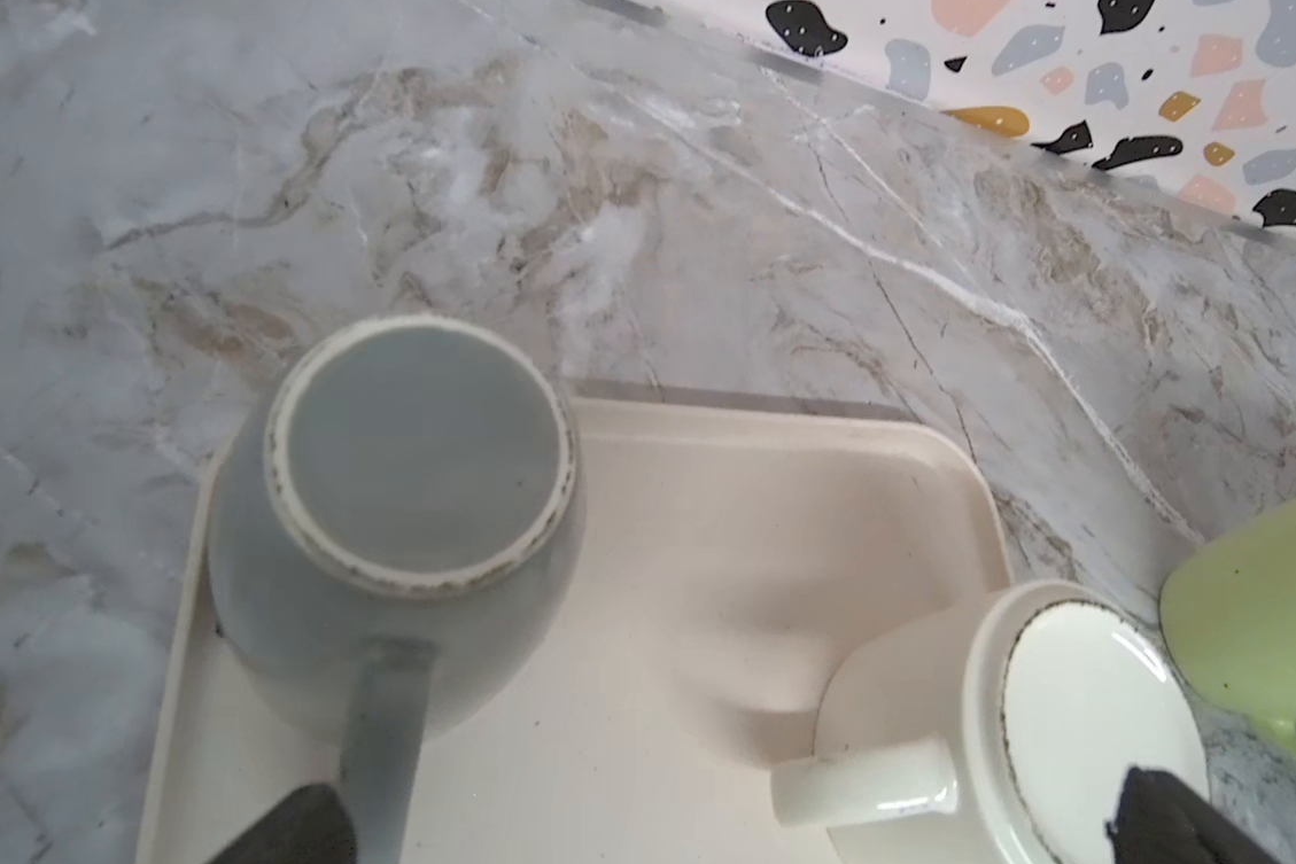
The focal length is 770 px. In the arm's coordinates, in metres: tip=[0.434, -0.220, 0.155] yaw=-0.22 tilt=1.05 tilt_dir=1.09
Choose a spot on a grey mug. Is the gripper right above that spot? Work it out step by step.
Grey mug: pixel (416, 524)
Where the gripper would land: (523, 843)
Error right in the image ≈ -0.043 m
Error up in the image ≈ 0.043 m
Image right, in the arm's axes = (cos(yaw), sin(yaw)) = (cos(-0.22), sin(-0.22)) = (0.976, -0.218)
Image up, in the arm's axes = (-sin(yaw), cos(yaw)) = (0.218, 0.976)
Move = error right × image right + error up × image up = -0.043 × (0.976, -0.218) + 0.043 × (0.218, 0.976) = (-0.033, 0.051) m
Target = tip + move = (0.434, -0.220) + (-0.033, 0.051) = (0.401, -0.169) m
Length of the move = √((-0.033)² + 0.051²) = 0.061 m
Lined up (within 0.02 m)? 0.061 ≥ 0.02, so no
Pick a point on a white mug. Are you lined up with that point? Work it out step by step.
White mug: pixel (1022, 738)
Where the gripper would land: (523, 843)
Error right in the image ≈ 0.101 m
Error up in the image ≈ 0.020 m
Image right, in the arm's axes = (cos(yaw), sin(yaw)) = (cos(-0.22), sin(-0.22)) = (0.976, -0.218)
Image up, in the arm's axes = (-sin(yaw), cos(yaw)) = (0.218, 0.976)
Move = error right × image right + error up × image up = 0.101 × (0.976, -0.218) + 0.020 × (0.218, 0.976) = (0.103, -0.002) m
Target = tip + move = (0.434, -0.220) + (0.103, -0.002) = (0.537, -0.222) m
Length of the move = √(0.103² + (-0.002)²) = 0.103 m
Lined up (within 0.02 m)? 0.103 ≥ 0.02, so no
